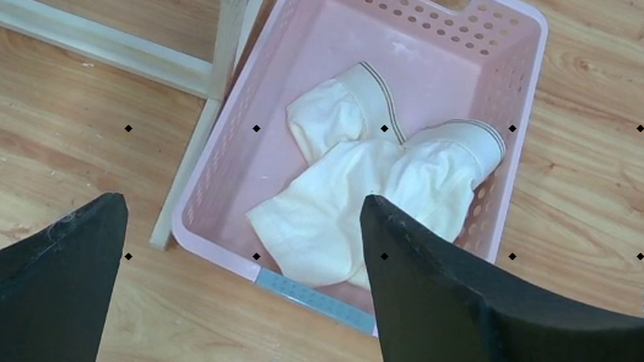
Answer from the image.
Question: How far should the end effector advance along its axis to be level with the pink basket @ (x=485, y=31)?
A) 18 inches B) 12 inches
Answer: B)

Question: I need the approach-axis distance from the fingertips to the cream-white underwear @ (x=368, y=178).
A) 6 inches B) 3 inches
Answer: A)

